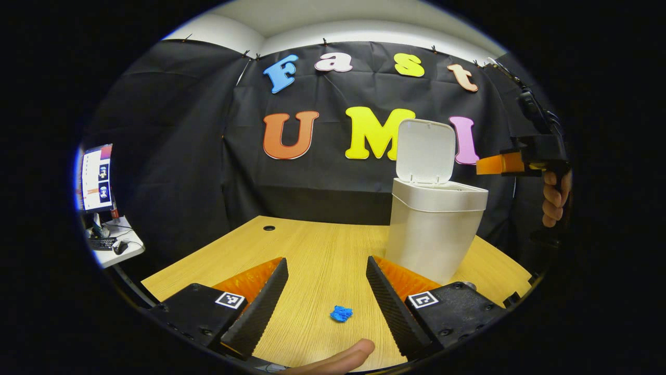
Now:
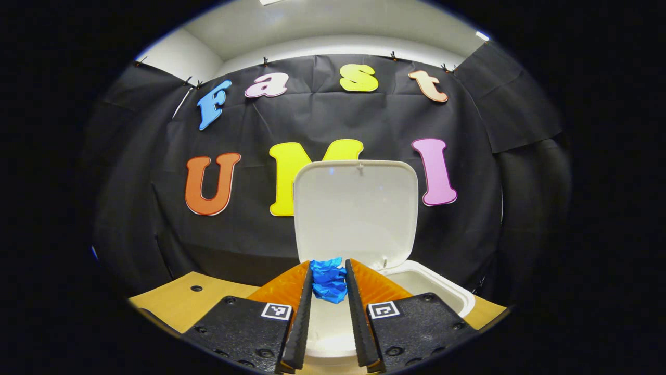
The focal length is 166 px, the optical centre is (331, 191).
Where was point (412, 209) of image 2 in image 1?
[451, 151]
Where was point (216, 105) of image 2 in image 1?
[287, 74]
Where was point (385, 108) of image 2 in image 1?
[430, 90]
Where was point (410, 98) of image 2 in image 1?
[448, 85]
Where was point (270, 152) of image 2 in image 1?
[346, 112]
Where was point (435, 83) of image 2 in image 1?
[468, 76]
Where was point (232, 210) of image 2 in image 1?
[312, 154]
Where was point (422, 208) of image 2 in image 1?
[455, 164]
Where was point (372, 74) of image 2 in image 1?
[419, 63]
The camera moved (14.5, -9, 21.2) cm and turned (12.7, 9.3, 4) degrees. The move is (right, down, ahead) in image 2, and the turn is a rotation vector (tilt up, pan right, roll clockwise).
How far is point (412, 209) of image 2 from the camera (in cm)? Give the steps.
In image 1: (451, 151)
Lens distortion: too large to triangulate
Depth by eye ≈ 23.0 cm
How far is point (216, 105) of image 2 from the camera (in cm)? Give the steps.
In image 1: (287, 74)
Lens distortion: too large to triangulate
Depth by eye ≈ 56.7 cm
